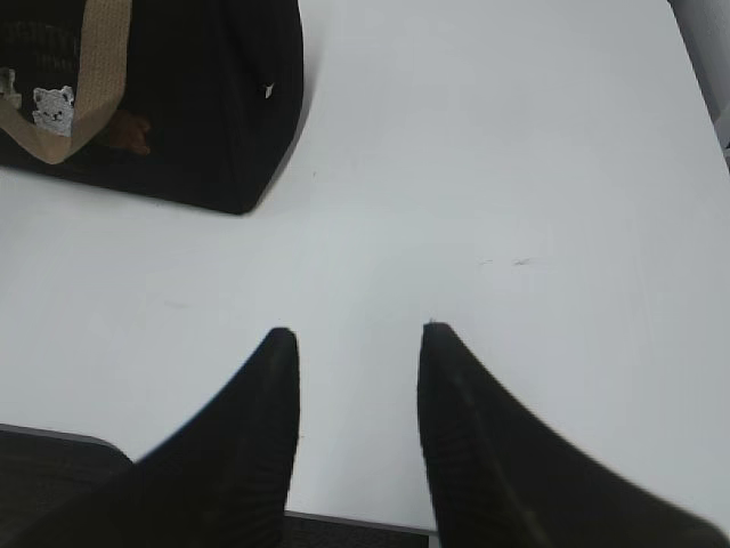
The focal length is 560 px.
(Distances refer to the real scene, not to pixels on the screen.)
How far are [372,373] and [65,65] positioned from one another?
0.258 meters

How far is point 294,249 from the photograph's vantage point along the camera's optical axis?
416 mm

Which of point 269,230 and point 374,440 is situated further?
point 269,230

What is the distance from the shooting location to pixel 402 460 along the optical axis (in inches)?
12.80

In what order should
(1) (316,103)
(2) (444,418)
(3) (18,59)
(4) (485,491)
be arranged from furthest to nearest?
(1) (316,103) > (3) (18,59) > (2) (444,418) > (4) (485,491)

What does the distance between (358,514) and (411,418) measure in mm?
62

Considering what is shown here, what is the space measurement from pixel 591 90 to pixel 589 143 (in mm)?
74

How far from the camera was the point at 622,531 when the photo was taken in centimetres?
5.7

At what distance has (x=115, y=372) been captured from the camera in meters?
0.353

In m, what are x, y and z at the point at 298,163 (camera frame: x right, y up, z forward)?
(-0.058, 0.075, 0.469)

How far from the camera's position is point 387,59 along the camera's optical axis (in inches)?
21.95

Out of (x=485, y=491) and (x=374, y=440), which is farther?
(x=374, y=440)

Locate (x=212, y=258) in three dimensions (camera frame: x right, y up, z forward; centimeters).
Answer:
(-11.3, -0.4, 40.9)

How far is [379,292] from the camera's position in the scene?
39.5 cm

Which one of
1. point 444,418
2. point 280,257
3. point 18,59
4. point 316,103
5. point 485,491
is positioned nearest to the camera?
point 485,491

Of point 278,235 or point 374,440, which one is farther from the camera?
point 278,235

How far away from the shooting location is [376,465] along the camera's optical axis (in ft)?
1.060

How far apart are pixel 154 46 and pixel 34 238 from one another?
19.3 centimetres

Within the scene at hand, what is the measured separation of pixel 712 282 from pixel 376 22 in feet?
1.318

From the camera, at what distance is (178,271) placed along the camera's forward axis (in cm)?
40.2

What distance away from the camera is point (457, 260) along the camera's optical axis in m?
0.414

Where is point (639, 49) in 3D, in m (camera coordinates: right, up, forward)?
(0.278, 0.208, 0.578)

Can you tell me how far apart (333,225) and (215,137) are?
0.368ft
